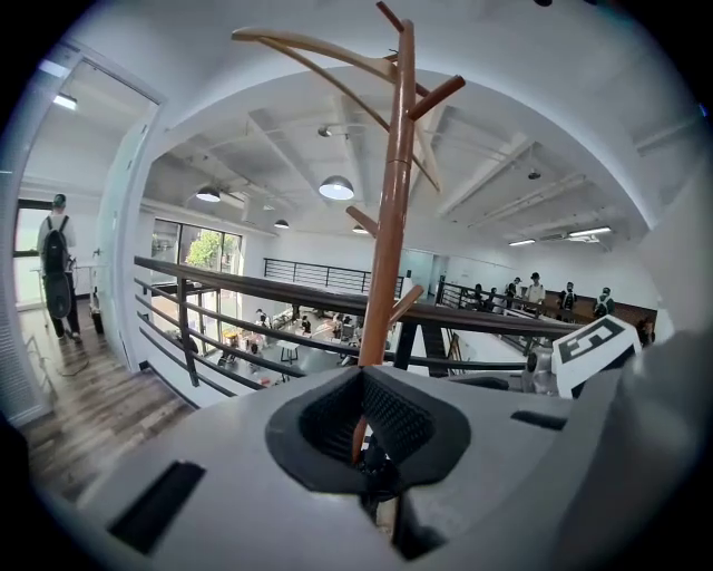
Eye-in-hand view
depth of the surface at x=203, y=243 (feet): 13.2
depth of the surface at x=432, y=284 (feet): 20.0
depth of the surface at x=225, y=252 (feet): 16.0
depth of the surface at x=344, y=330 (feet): 19.9
